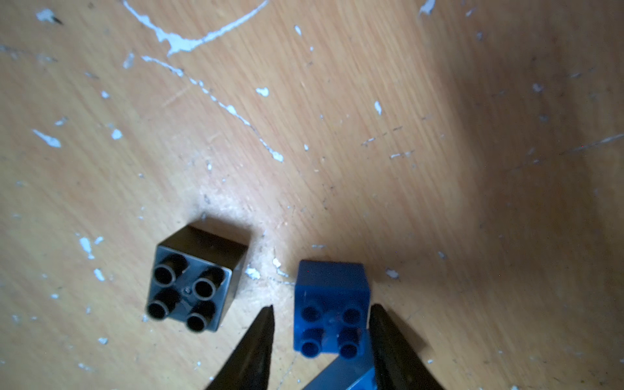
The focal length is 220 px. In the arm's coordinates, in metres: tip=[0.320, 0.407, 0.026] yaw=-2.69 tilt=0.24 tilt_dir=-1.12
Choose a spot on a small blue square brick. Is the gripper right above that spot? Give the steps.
Small blue square brick: pixel (332, 290)
Where the gripper would land: (317, 318)
Gap right in the picture: about 0.007 m
Gap up in the picture: about 0.016 m
Picture right, in the arm's axes = (cos(yaw), sin(yaw)) = (cos(-2.69), sin(-2.69)) = (-0.900, -0.436)
Picture up, in the arm's axes = (-sin(yaw), cos(yaw)) = (0.436, -0.900)
Move = gap right * picture right + gap up * picture up = 0.007 * (-0.900, -0.436) + 0.016 * (0.436, -0.900) = (0.001, -0.017) m
New position = tip + move = (0.320, 0.407) + (0.001, -0.017) = (0.321, 0.390) m
Length of the move = sqrt(0.001^2 + (-0.017)^2) = 0.017 m
Lined up (within 0.02 m)? 0.017 < 0.02, so yes
